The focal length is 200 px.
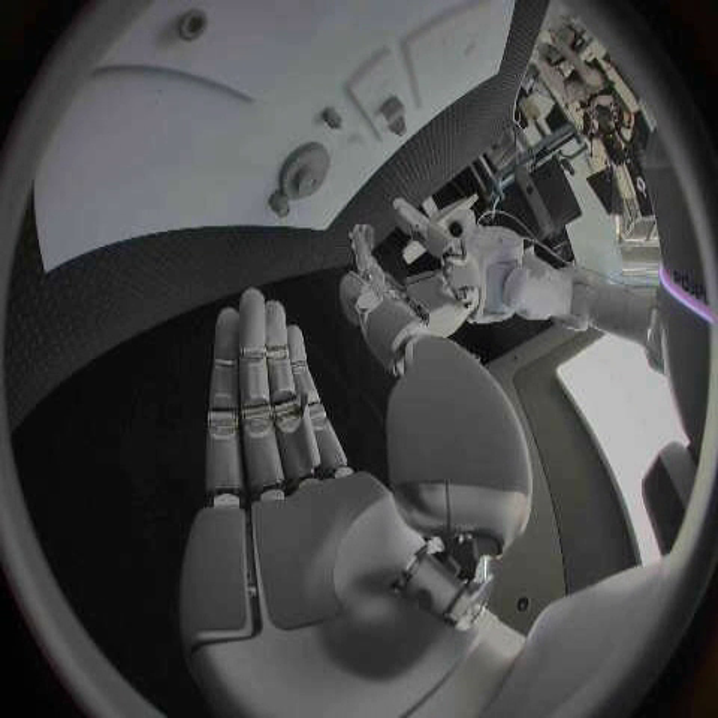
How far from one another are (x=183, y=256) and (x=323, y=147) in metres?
0.17

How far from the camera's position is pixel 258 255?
0.27m

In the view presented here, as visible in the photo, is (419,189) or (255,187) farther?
(419,189)

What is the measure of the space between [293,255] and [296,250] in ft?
0.03

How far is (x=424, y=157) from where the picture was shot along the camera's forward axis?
316 millimetres

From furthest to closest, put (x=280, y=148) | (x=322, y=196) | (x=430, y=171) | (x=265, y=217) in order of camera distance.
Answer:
(x=430, y=171)
(x=322, y=196)
(x=265, y=217)
(x=280, y=148)

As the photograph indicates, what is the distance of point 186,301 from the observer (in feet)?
0.68

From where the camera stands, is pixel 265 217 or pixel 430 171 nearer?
pixel 265 217

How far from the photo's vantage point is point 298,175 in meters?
0.17

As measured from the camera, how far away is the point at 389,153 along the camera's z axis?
0.806 feet

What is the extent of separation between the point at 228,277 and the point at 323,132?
0.20 m

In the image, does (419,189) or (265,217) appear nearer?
(265,217)

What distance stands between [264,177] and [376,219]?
38.3 cm

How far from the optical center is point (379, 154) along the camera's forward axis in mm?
237

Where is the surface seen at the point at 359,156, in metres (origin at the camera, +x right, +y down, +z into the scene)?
(0.008, -0.216, 0.218)

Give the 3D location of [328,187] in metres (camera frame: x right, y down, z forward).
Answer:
(-0.035, -0.190, 0.242)

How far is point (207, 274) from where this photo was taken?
0.679 feet

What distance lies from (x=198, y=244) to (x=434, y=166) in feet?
1.62

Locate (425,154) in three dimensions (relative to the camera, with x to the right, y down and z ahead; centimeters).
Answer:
(14.2, -32.1, 30.6)

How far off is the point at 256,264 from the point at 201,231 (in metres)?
0.13

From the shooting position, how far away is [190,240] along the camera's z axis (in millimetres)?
148

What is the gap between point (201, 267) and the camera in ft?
0.62

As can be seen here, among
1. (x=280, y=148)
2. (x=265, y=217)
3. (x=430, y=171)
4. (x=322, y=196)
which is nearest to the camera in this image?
(x=280, y=148)
